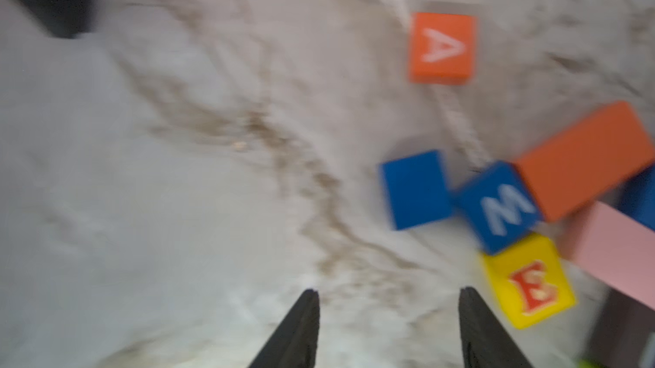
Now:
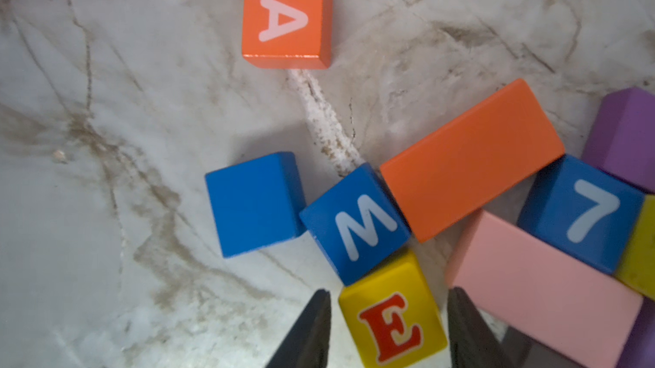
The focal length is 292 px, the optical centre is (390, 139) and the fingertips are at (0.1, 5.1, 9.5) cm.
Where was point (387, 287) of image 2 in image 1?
[528, 256]
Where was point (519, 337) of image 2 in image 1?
[623, 297]
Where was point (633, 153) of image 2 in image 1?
out of view
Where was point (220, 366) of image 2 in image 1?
[372, 324]
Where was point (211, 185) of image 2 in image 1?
[387, 173]
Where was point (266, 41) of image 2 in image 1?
[428, 62]
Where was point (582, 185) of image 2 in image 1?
out of view
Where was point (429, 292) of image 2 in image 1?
[559, 261]
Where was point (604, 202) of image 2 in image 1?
out of view
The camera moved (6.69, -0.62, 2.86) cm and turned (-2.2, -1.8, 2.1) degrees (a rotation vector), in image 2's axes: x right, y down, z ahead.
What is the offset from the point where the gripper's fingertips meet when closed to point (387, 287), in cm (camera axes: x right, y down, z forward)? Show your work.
Same point in image 1: (528, 256)
Lens distortion: small
Without the rotation = (528, 256) rotated by (2.2, 1.8, -2.1) degrees = (541, 240)
Shift in x = 541 − 387 = 154 px
Pixels from centre = 541 − 390 = 151 px
Depth = (focal length × move right − pixels from centre × move ahead) / shift = (292 × 6.69 − 151 × 2.86) / 154 = (1953.48 − 431.86) / 154 = 1521.62 / 154 = 9.9 cm
Right of the camera ≈ -0.1 cm
Down from the camera ≈ 4.7 cm
Offset = (right, down, depth) − fingertips = (-0.1, 4.7, 9.9) − (0.1, 5.1, 9.5) = (-0.2, -0.4, 0.4) cm
Between the fingers? yes
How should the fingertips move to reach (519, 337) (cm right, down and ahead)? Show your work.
Same point in image 1: (623, 297)
Lens distortion: small
Without the rotation = (623, 297) rotated by (2.2, 1.8, -2.1) degrees = (639, 278)
Shift in x = 639 − 519 = 120 px
Pixels from centre = 639 − 390 = 249 px
Depth = (focal length × move right − pixels from centre × move ahead) / shift = (292 × 6.69 − 249 × 2.86) / 120 = (1953.48 − 712.14) / 120 = 1241.34 / 120 = 10.3 cm
Right of the camera ≈ 4.6 cm
Down from the camera ≈ 6.5 cm
Offset = (right, down, depth) − fingertips = (4.6, 6.5, 10.3) − (0.1, 5.1, 9.5) = (4.5, 1.4, 0.8) cm
Between the fingers? maybe
